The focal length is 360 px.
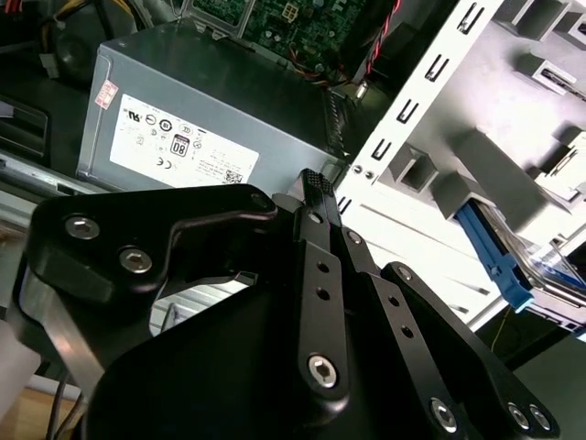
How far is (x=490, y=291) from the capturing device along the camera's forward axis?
18.54 inches

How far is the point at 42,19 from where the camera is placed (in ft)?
0.974

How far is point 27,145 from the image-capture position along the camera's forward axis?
8.16 inches

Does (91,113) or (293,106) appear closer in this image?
(91,113)

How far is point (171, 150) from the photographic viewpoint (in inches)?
8.07

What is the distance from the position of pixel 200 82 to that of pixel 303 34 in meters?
0.137

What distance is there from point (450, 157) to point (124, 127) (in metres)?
0.303

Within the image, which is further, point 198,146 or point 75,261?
point 198,146

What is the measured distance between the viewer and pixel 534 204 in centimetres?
23.8

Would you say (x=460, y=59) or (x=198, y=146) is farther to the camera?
(x=198, y=146)

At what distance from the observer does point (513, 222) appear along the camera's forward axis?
0.249m

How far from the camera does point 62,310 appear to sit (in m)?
0.068

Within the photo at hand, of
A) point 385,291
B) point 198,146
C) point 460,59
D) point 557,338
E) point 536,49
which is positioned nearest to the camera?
point 385,291

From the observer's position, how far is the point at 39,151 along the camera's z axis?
0.209m

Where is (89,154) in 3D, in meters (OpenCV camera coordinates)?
(-0.117, -0.037, 0.208)

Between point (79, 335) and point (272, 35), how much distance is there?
286mm

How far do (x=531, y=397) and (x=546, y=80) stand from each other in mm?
302

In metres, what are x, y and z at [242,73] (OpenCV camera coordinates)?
(-0.033, -0.097, 0.243)

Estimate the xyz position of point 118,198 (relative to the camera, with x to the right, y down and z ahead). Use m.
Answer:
(-0.041, -0.005, 0.085)

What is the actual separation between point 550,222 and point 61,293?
0.896 ft

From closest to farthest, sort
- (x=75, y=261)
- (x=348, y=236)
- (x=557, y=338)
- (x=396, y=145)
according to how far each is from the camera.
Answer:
(x=75, y=261) → (x=348, y=236) → (x=396, y=145) → (x=557, y=338)

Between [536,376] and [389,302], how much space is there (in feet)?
6.921

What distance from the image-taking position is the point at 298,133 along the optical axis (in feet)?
0.669
